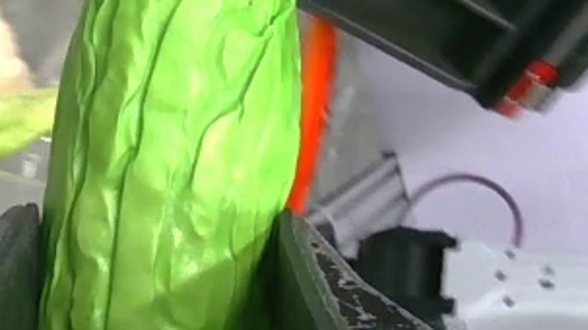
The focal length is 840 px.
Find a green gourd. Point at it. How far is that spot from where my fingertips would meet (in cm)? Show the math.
Where the fingertips would meet: pixel (163, 228), depth ~ 14.9 cm
Green gourd: pixel (179, 99), depth ~ 12.7 cm
Ahead = object depth - fingertip depth = 12.7 - 14.9 = -2.2 cm
Right of the fingertips ~ 0.3 cm
Down from the fingertips ~ -2.2 cm
Total distance = sqrt(ahead**2 + right**2 + down**2) = sqrt((-2.2)**2 + 0.3**2 + (-2.2)**2) = 3.1 cm
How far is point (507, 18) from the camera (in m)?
0.245
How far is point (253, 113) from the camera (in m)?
0.133
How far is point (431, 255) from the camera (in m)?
0.593
